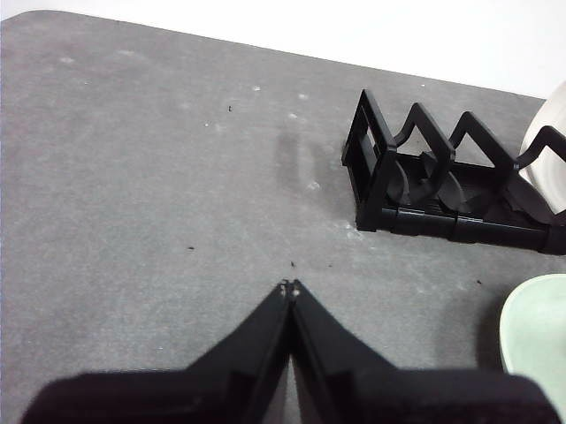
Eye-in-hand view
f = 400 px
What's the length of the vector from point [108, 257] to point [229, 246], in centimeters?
8.0 cm
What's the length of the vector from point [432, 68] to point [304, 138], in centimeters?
39.2 cm
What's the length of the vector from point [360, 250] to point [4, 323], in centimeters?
23.0 cm
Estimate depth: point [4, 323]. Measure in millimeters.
214 mm
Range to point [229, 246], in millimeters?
290 mm
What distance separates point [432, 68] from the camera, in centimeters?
70.8 cm
